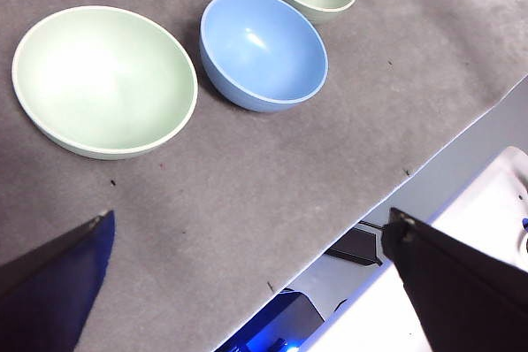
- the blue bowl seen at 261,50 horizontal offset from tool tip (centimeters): 1 to the right
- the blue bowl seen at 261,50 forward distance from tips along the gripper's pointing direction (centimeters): 35
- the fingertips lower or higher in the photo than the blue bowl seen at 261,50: lower
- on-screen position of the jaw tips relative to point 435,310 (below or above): above
